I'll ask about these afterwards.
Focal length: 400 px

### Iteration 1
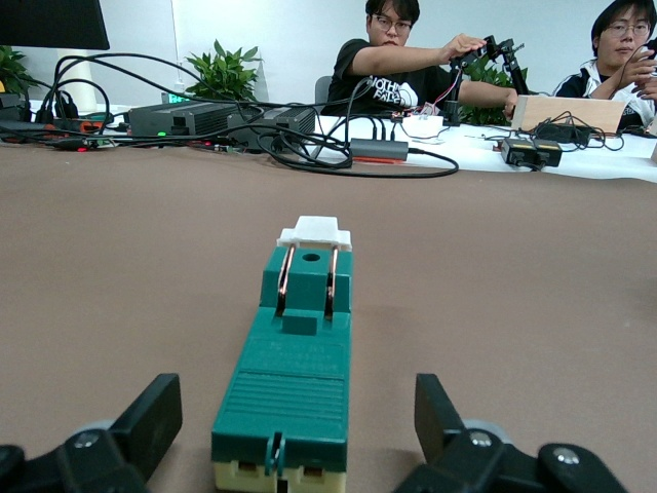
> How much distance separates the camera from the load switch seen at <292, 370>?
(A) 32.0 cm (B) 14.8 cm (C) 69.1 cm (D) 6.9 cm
B

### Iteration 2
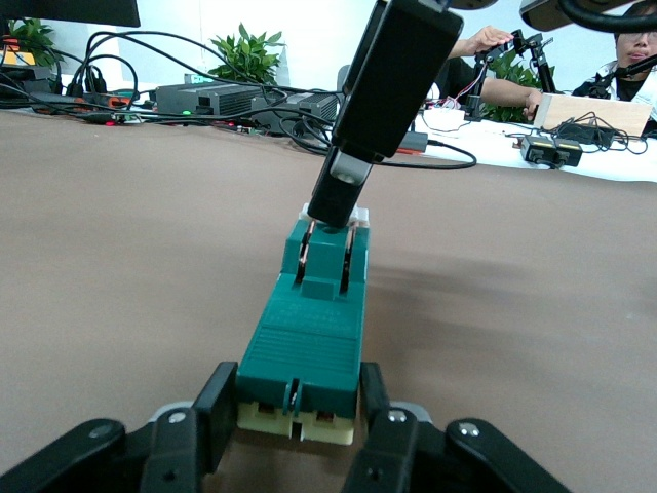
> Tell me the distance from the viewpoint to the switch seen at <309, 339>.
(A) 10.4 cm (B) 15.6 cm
B
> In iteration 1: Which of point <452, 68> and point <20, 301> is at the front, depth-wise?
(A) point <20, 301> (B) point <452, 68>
A
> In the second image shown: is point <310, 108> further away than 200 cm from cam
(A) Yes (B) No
B
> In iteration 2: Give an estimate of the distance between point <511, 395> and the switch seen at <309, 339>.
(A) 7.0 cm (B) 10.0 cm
B
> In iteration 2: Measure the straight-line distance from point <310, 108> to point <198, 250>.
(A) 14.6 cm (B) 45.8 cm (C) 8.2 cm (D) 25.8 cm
B
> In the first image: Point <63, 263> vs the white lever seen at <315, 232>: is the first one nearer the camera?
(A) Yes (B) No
B
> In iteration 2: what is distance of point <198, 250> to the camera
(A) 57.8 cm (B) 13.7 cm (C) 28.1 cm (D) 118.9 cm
C
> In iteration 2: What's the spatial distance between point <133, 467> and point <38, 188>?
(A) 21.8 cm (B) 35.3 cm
B
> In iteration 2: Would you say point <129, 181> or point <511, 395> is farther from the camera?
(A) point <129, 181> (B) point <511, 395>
A
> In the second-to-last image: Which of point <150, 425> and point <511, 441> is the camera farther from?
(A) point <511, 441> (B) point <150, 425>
A
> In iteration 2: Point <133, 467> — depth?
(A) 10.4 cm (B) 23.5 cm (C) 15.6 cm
A
